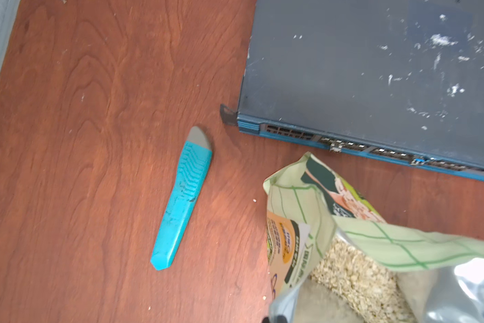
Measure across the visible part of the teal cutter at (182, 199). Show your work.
True size ~ 2.8 cm
Edge pixels: (170, 196), (194, 203)
Size in the image = sqrt((194 - 170)**2 + (203 - 196)**2) = 25 px
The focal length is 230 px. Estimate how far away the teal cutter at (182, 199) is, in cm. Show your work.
Depth = focal length * true size / size in the image = 230 * 2.8 / 25 = 25.8 cm
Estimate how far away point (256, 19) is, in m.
0.256
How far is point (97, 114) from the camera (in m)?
0.275
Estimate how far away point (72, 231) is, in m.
0.265
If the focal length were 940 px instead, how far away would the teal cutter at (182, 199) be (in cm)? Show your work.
Depth = focal length * true size / size in the image = 940 * 2.8 / 25 = 105.3 cm
